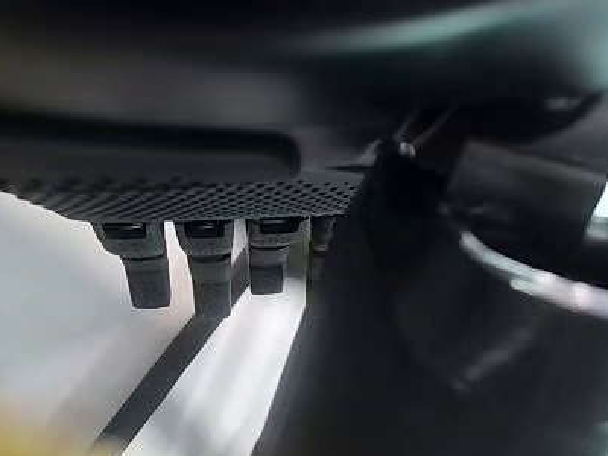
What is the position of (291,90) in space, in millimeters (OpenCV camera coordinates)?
(-2, -17, 60)

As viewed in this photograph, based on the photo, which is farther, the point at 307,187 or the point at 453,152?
the point at 307,187

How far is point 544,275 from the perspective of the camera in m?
0.060

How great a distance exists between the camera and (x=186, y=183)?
77 mm

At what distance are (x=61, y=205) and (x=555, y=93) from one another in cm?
8.0

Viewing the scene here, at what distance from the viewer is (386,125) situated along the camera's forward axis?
0.218 feet

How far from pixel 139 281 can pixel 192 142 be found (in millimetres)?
95

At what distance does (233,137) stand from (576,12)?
4.3cm

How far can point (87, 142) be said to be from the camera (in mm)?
61

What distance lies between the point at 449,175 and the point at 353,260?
0.71 inches

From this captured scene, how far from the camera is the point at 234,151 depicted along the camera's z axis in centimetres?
6.7

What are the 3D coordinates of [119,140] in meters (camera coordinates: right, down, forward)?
(-0.025, -0.012, 0.062)

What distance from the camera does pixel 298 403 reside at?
0.250ft

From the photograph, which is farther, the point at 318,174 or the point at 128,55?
the point at 318,174

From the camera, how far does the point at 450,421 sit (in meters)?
0.063

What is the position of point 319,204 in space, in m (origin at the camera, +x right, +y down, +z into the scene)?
(0.003, -0.004, 0.092)

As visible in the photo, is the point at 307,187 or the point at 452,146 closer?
the point at 452,146

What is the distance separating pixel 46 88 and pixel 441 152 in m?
0.051

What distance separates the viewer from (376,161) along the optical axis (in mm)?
70

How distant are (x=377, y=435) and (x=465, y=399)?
0.014 meters

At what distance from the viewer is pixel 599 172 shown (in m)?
0.065
